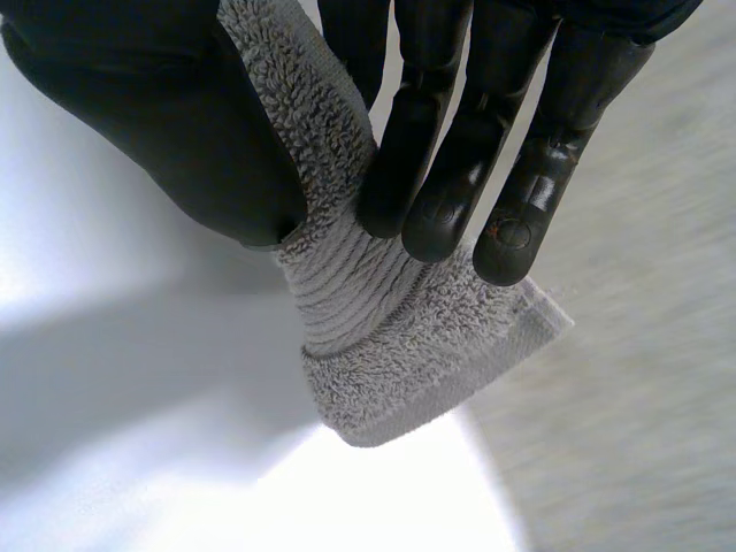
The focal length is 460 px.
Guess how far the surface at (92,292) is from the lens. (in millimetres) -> I'd estimate 293 mm.
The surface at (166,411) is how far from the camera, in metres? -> The camera is 0.299 m from the surface at (166,411).
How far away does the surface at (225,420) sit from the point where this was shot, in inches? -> Close to 13.2 in.
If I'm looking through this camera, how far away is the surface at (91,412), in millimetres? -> I'd estimate 259 mm.
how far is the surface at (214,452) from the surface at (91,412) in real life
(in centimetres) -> roughly 8.9 cm
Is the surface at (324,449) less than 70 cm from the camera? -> yes
